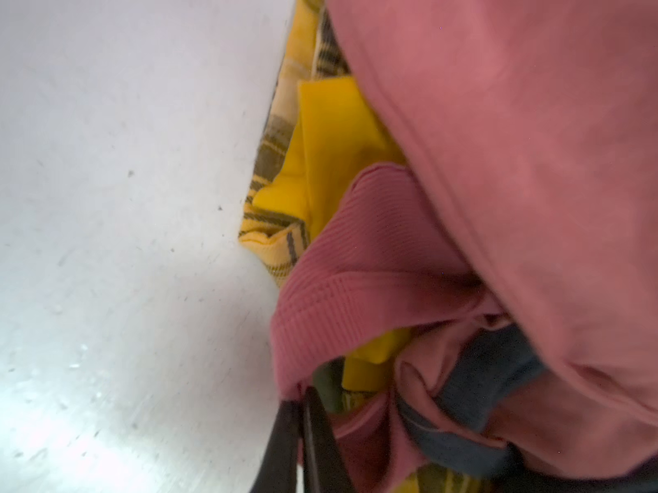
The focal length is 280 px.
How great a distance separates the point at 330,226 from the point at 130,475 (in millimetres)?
118

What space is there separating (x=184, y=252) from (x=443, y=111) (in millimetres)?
108

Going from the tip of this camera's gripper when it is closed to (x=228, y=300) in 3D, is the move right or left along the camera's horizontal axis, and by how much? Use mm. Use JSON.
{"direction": "left", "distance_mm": 33}

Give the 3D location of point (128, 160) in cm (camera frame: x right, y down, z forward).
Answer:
(-7.9, -3.2, 10.0)

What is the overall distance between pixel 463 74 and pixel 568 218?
53mm

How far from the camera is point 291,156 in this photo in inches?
4.94

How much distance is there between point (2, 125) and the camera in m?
0.081

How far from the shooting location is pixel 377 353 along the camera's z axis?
112mm

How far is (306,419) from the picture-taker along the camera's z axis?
77mm

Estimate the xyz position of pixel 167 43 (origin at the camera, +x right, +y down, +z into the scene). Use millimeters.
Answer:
(-67, -79, 108)

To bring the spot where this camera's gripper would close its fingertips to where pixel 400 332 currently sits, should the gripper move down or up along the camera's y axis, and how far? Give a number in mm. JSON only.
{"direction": "up", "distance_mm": 18}

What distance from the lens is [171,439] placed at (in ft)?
0.349

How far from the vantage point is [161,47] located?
0.348ft

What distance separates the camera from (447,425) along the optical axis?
0.109 meters

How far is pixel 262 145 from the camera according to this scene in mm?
124

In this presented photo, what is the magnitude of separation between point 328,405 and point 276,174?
104 mm

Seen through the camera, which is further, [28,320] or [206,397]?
[206,397]

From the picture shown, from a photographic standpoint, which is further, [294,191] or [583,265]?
[294,191]

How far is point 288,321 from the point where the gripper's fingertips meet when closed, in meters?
0.029

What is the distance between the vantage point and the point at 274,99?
5.01 inches

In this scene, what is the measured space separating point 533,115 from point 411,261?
5.6cm

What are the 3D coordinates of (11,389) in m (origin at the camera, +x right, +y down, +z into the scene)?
(-0.108, 0.046, 0.082)

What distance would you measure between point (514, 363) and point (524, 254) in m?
0.052

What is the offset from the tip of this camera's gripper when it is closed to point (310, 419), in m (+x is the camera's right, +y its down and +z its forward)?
(0.007, -0.005, -0.017)

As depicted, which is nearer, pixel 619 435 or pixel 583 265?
pixel 583 265
